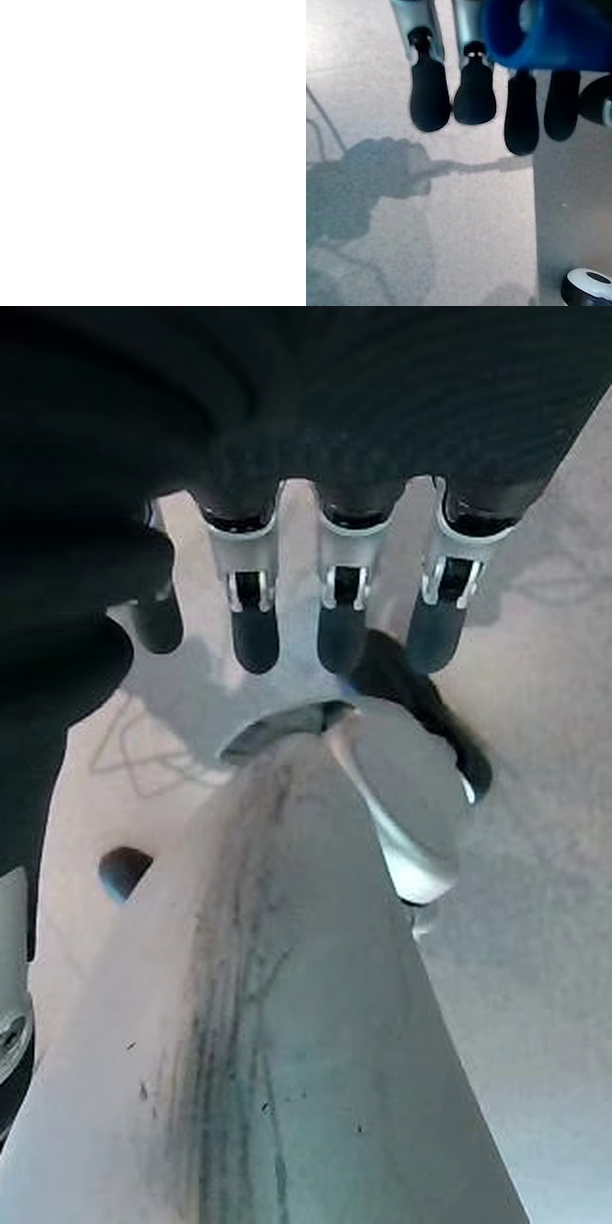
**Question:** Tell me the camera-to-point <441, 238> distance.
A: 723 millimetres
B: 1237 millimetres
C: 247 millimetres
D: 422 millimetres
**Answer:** D

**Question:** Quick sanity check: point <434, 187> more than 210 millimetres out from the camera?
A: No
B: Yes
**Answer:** B

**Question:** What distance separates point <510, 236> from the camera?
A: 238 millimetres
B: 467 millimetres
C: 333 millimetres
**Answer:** B

